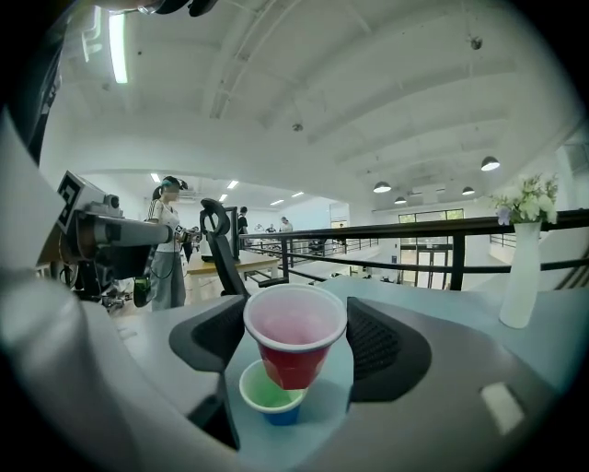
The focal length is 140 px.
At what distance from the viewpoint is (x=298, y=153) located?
363.2cm

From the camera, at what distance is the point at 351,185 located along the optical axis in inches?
211.42

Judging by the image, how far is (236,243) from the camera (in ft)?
3.90

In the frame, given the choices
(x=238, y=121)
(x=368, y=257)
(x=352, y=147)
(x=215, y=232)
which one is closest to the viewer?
(x=215, y=232)

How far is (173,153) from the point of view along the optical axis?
1923 mm

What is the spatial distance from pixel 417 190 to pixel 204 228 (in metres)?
6.54

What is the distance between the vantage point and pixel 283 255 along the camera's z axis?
149.0 cm

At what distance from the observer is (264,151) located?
307.5 centimetres

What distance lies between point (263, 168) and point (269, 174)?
0.21m

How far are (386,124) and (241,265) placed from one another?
433.8cm

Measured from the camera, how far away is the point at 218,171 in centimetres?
257.9

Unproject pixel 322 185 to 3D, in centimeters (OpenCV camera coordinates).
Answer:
(96.9, -160.2, 451.7)

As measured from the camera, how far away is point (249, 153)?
113.60 inches

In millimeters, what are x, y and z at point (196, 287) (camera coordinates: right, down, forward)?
(-769, 425, 940)

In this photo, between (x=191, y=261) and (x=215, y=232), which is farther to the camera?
(x=191, y=261)

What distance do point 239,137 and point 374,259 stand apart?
6.88m

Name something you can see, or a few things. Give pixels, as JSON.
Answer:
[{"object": "red cup", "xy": [293, 359]}, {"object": "green cup", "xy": [265, 395]}]

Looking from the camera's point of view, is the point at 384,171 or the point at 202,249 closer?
the point at 202,249
